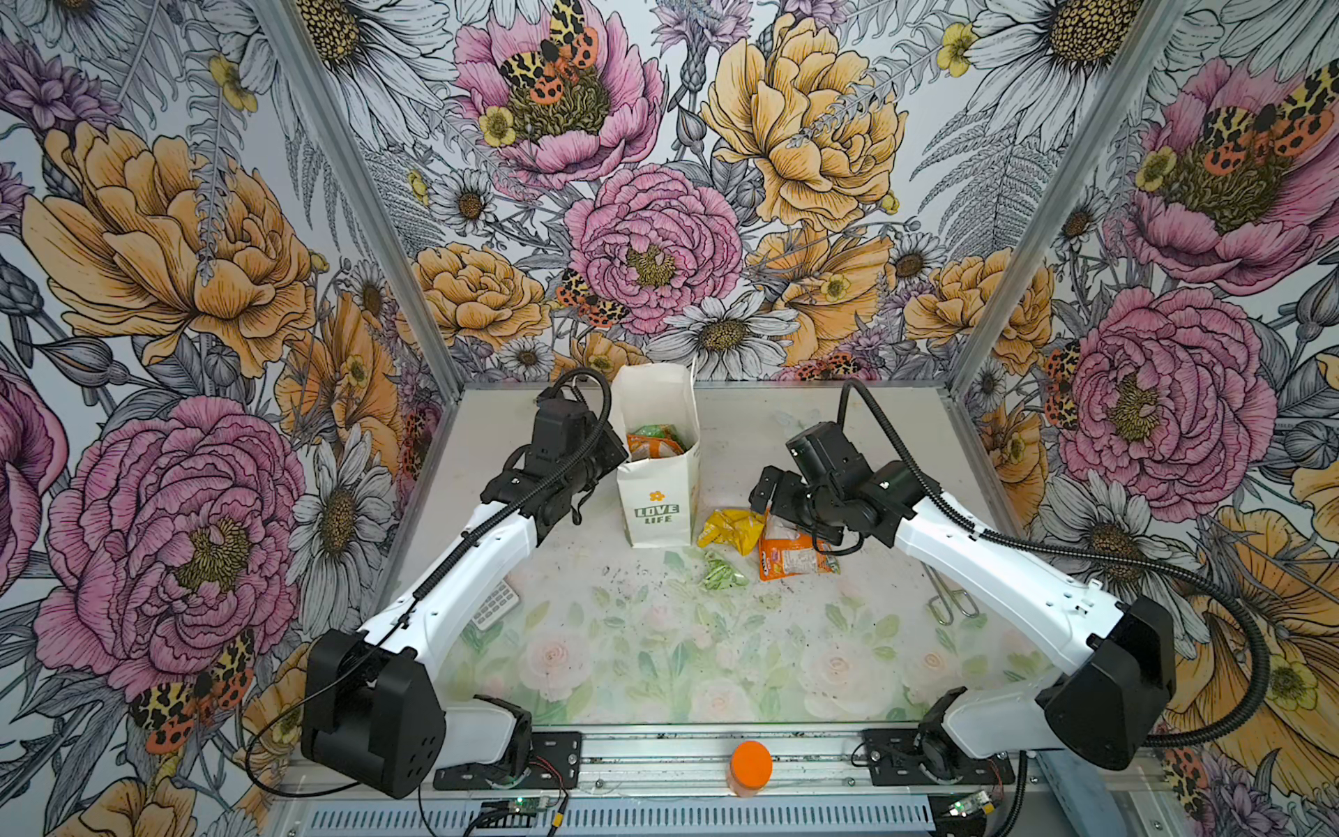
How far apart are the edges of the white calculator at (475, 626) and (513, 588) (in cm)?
8.1
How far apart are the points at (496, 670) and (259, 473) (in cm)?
43.9
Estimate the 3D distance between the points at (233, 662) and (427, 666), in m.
0.437
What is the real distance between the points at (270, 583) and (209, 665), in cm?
11.6
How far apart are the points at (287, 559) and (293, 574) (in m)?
0.027
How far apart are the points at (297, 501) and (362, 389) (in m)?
0.239
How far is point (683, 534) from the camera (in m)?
0.942
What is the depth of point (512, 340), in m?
1.181
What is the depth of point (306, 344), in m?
0.792
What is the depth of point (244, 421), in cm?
68.0
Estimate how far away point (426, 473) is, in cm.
114.6
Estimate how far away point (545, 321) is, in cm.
114.0
